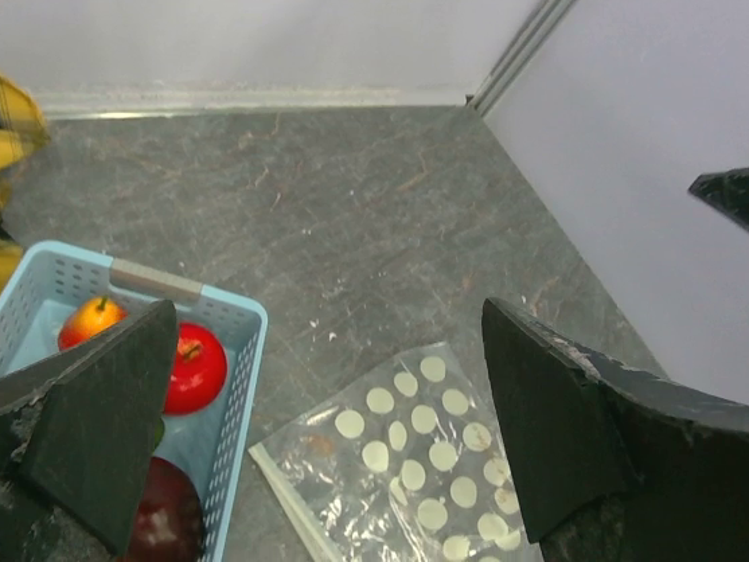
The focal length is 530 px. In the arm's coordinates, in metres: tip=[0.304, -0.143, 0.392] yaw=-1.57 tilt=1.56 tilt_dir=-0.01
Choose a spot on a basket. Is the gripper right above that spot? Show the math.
Basket: pixel (59, 276)
Going straight down, the gripper lands at: (177, 518)
Error right in the image ≈ -0.133 m
Error up in the image ≈ 0.187 m
Image right, in the arm's axes = (cos(yaw), sin(yaw)) = (cos(-1.57), sin(-1.57)) = (0.001, -1.000)
Image up, in the arm's axes = (-sin(yaw), cos(yaw)) = (1.000, 0.001)
Move = error right × image right + error up × image up = -0.133 × (0.001, -1.000) + 0.187 × (1.000, 0.001) = (0.187, 0.133) m
Target = tip + move = (0.304, -0.143) + (0.187, 0.133) = (0.491, -0.010) m
Length of the move = √(0.187² + 0.133²) = 0.229 m
Lined up (within 0.02 m)? 0.229 ≥ 0.02, so no
